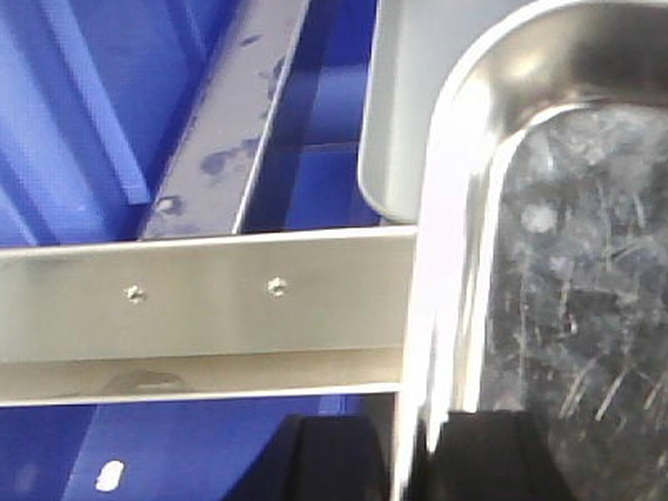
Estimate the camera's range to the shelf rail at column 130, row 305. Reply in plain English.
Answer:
I'd estimate 350 mm.
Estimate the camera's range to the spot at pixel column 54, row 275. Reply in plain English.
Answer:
I'd estimate 344 mm.
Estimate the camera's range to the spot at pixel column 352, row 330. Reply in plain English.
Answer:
I'd estimate 347 mm.
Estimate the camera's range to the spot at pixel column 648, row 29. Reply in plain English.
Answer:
I'd estimate 169 mm.
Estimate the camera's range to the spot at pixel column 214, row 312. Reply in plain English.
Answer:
I'd estimate 347 mm.
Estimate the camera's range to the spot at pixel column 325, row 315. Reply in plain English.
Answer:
I'd estimate 342 mm.
